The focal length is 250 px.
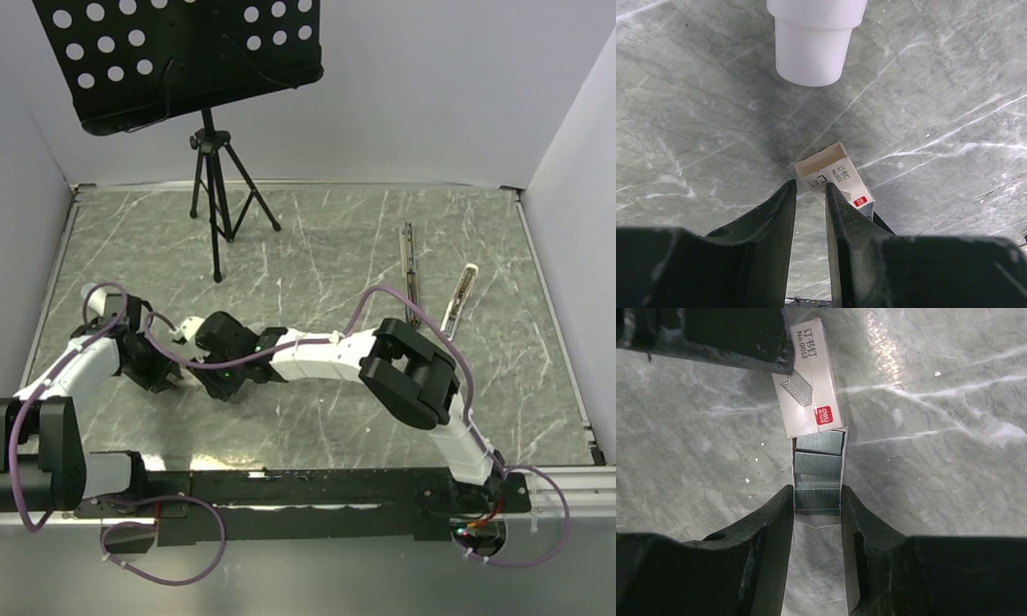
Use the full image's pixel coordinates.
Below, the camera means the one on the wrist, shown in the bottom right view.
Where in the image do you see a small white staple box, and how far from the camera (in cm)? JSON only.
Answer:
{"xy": [809, 385], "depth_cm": 13.2}

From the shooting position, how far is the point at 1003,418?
5.11 inches

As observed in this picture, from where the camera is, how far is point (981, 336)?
0.124 metres

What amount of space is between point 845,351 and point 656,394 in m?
0.122

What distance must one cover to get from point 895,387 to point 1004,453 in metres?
0.068

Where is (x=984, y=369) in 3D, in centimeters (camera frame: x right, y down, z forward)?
(8.0, -4.6, 12.7)

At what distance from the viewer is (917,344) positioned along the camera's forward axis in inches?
5.10

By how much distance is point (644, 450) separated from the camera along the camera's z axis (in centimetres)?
17.0

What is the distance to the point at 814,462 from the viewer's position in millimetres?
142

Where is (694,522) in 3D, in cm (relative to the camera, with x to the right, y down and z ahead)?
(-9.1, 4.3, 17.5)

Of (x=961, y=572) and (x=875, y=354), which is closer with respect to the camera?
(x=961, y=572)

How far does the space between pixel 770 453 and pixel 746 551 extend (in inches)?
3.85

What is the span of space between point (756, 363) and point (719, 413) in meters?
0.077

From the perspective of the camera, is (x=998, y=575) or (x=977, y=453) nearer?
(x=998, y=575)

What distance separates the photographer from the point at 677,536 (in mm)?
180

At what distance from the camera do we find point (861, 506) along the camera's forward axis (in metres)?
0.108

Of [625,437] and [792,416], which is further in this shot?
[625,437]

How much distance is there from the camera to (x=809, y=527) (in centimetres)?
16.1
